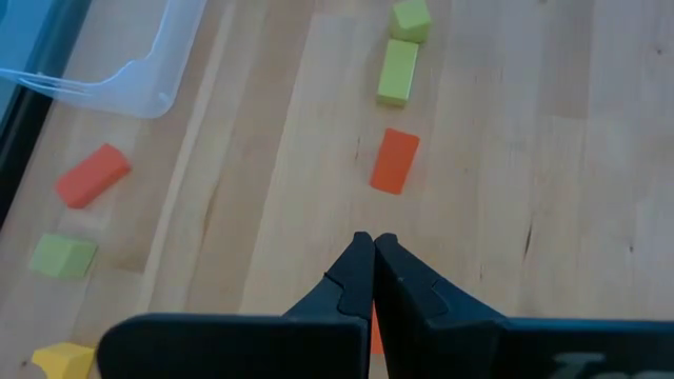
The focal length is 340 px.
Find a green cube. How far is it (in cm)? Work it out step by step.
Location: (410, 19)
Opposite edges: (392, 21), (430, 21)
Apparent size = 430 − 392 = 38 px
Real size ≈ 3.6 cm
Distance from the camera = focal length × real size ÷ apparent size = 340 × 3.6 ÷ 38 = 32.2 cm
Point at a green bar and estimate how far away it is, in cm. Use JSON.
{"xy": [398, 72], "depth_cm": 33.1}
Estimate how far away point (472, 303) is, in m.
0.063
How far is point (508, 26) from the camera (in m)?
0.350
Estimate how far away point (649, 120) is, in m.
0.323
